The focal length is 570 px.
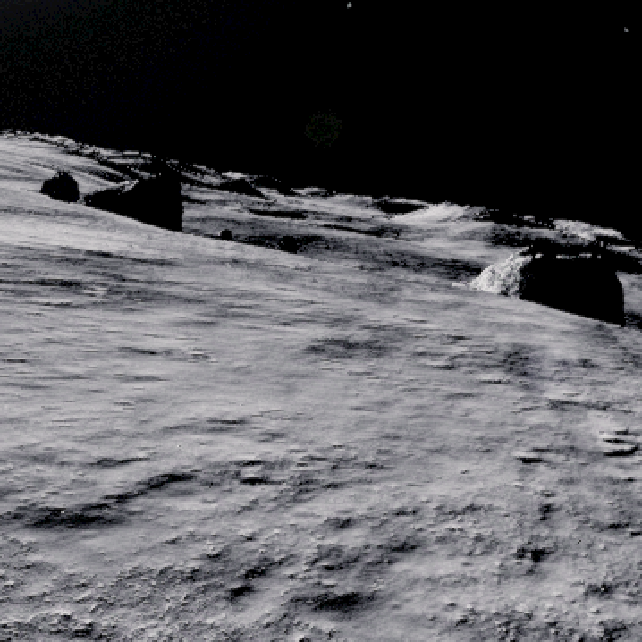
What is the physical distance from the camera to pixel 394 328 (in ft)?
90.0

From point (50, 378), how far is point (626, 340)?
31123mm

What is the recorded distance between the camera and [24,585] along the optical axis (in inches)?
311

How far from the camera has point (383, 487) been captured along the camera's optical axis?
11377mm

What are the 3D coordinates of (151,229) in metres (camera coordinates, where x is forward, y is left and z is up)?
(51.36, 14.00, 8.05)

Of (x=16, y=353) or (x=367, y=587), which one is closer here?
(x=367, y=587)

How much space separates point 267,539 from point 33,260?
24.6 m

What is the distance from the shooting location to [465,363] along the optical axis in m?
22.6

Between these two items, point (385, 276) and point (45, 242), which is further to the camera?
point (385, 276)

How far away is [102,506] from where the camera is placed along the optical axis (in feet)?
32.0

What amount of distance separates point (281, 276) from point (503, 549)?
2924 centimetres

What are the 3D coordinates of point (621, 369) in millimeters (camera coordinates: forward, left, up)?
(25580, -14175, -2346)

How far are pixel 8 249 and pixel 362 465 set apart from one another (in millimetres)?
25853

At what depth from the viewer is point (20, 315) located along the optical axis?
20.1 metres

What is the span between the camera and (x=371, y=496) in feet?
36.0

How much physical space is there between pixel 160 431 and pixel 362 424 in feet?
15.1

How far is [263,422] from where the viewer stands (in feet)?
45.5

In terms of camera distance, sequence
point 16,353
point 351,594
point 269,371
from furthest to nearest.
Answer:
1. point 269,371
2. point 16,353
3. point 351,594

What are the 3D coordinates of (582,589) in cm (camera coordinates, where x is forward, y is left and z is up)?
(881, -400, -403)

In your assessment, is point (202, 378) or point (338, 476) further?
point (202, 378)

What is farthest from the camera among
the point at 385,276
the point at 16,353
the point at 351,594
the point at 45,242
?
the point at 385,276

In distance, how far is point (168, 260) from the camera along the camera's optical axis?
36.7 meters

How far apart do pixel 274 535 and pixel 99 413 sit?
557cm
